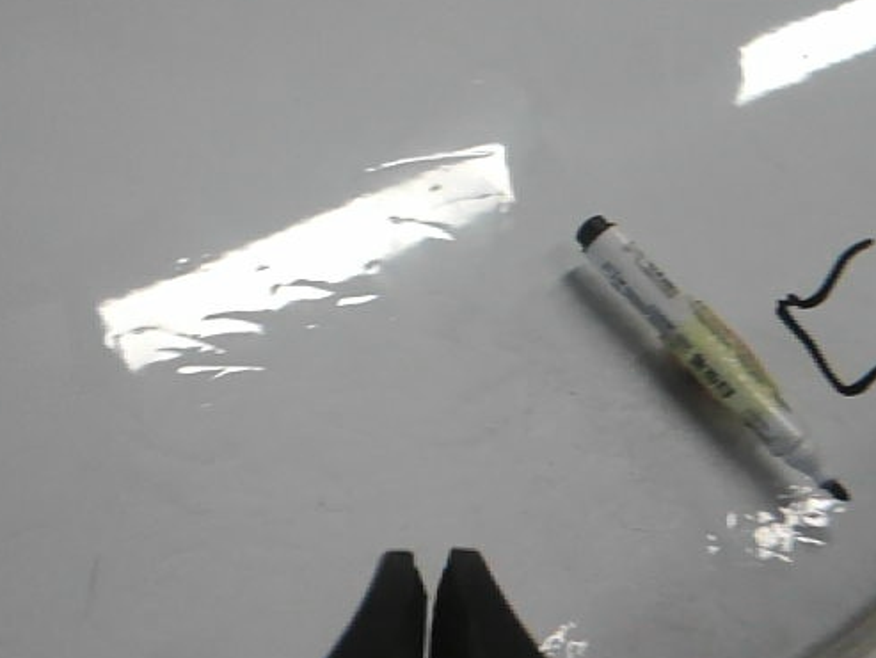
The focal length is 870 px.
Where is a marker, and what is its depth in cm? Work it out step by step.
Location: (699, 338)
Edge pixels: (583, 223), (818, 458)
Apparent size = √((818 - 583)² + (458 - 223)²) = 332 px
Real size ≈ 11.5 cm
Depth = focal length · real size / apparent size = 870 · 11.5 / 332 = 30.1 cm
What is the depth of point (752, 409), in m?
0.300
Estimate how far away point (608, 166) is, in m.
0.350
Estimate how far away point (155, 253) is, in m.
0.294
